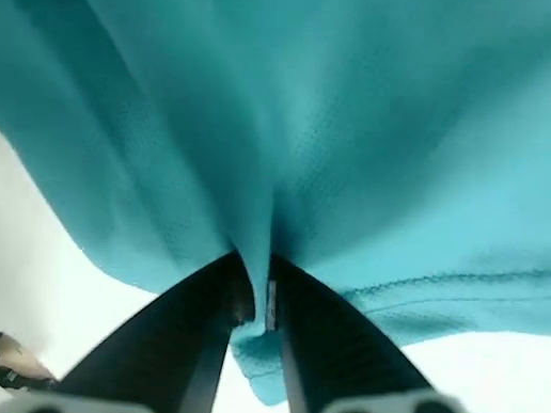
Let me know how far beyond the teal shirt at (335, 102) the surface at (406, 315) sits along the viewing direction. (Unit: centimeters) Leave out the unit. 3.5
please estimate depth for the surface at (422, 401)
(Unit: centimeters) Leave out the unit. 7.7
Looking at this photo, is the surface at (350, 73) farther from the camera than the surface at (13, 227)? no
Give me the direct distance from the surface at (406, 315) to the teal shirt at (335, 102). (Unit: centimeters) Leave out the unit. 7.6
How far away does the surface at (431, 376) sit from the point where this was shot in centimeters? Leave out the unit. 18.2
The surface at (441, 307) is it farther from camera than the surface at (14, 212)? no
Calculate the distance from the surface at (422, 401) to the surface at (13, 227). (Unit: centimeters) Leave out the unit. 16.4
